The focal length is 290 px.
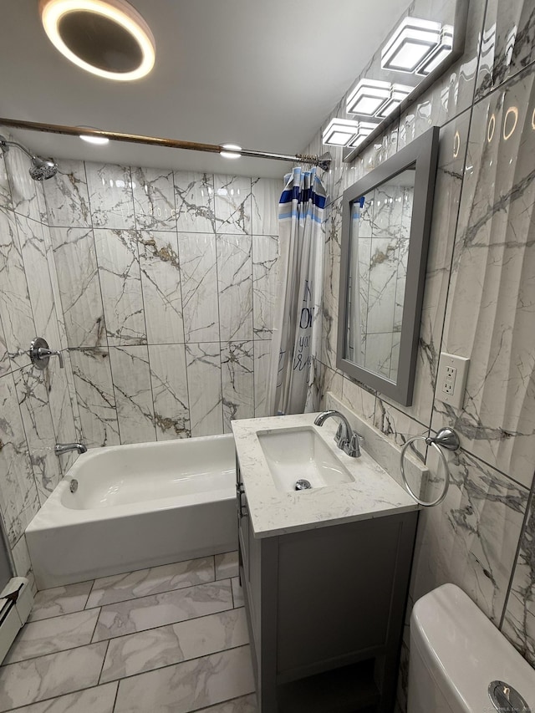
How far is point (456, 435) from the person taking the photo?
78 cm

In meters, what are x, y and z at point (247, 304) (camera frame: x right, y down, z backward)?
(-0.16, -0.41, -2.32)

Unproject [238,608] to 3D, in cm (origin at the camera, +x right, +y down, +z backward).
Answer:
(-15, 128, -148)

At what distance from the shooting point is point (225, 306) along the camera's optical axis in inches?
89.8

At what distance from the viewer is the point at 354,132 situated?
46.0 inches

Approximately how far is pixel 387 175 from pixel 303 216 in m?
0.62

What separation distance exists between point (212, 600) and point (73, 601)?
73cm

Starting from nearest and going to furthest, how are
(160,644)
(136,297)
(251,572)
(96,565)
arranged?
(251,572), (160,644), (96,565), (136,297)

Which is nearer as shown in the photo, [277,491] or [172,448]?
[277,491]

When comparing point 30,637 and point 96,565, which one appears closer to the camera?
point 30,637

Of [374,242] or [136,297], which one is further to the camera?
[136,297]

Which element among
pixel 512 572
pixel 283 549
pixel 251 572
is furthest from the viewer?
pixel 251 572

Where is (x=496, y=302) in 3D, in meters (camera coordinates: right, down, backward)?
(0.52, -0.12, -0.67)

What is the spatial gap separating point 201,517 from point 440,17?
7.29 ft

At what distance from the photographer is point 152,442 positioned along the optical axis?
2.36m

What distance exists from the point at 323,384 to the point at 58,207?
210cm

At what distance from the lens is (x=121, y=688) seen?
1.17 metres

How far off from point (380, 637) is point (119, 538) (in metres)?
1.37

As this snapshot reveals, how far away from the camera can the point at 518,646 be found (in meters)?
0.64

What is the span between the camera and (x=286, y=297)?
162 centimetres

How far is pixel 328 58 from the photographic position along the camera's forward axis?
1087mm

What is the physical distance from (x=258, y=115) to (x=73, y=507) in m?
2.51

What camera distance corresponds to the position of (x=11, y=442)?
1442 millimetres
